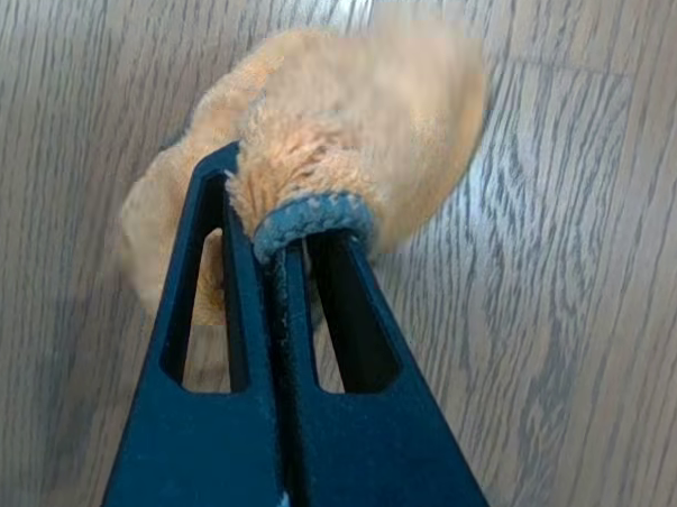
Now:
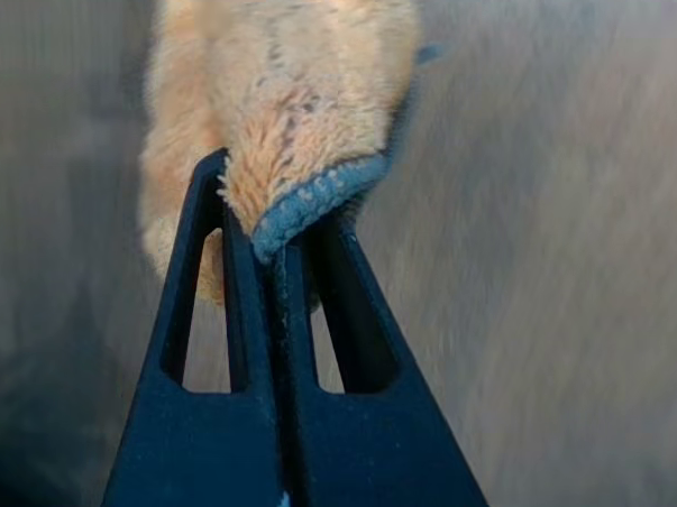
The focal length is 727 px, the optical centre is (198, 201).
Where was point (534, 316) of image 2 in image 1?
out of view
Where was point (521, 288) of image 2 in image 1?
out of view
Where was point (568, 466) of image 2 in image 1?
out of view
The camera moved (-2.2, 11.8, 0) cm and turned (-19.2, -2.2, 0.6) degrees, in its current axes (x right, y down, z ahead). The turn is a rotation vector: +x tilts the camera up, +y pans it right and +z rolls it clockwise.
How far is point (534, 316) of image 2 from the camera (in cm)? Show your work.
Same point in image 1: out of view, so can't triangulate
Estimated depth ≈ 51.1 cm
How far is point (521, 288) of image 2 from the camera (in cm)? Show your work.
Same point in image 1: out of view, so can't triangulate
Estimated depth ≈ 50.2 cm
